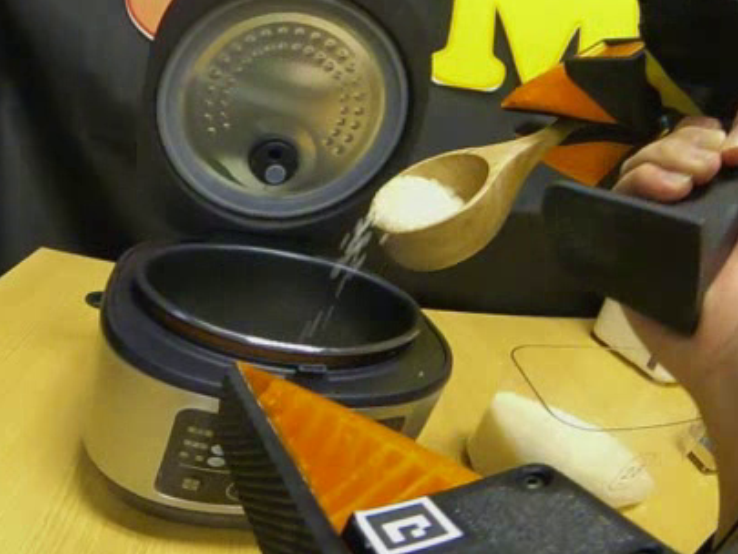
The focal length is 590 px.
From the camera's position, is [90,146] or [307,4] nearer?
[307,4]

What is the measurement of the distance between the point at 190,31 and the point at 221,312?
0.768 feet

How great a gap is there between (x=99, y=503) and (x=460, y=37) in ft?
2.408

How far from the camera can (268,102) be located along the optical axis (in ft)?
1.350

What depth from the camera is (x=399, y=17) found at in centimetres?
37.9

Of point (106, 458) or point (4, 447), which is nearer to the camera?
point (106, 458)

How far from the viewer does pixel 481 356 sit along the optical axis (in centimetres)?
73.3

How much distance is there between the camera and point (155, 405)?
26.2 centimetres

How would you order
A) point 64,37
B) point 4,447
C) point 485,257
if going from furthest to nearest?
point 485,257 > point 64,37 > point 4,447

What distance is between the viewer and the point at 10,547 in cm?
24.3

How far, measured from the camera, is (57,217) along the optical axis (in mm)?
791

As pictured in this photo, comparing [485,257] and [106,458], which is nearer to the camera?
[106,458]

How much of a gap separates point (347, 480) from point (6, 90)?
0.879 m

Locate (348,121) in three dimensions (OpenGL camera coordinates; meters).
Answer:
(-0.013, 0.134, -0.435)

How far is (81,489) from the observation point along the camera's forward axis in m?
0.314

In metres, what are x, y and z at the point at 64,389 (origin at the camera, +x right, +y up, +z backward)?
(-0.230, -0.113, -0.413)

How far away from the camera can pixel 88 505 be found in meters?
0.304

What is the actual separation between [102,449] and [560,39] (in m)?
0.769

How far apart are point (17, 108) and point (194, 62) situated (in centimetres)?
54.7

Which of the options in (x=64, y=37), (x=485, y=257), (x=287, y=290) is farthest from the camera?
(x=485, y=257)

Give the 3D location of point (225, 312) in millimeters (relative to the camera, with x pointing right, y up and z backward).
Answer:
(-106, -31, -425)

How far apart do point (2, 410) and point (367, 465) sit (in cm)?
35.4

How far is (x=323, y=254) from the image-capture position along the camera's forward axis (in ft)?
1.599
